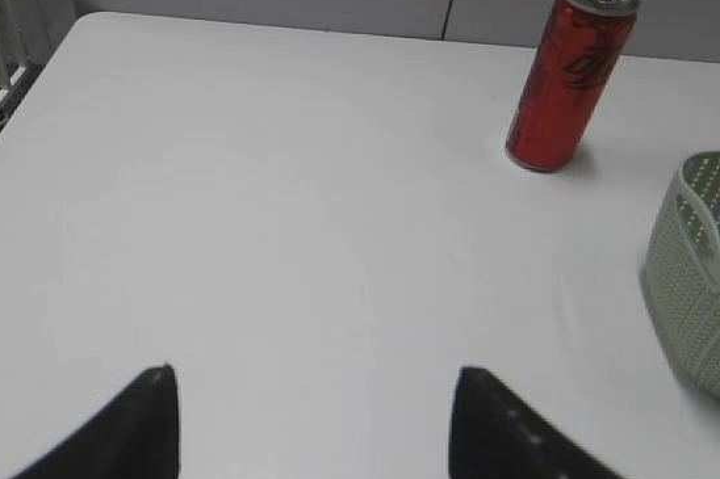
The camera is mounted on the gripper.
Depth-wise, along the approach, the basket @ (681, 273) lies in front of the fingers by 26.8 centimeters.
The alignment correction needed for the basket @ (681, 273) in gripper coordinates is 22.8 centimeters to the right and 8.3 centimeters down.
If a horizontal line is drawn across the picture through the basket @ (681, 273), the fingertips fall below it.
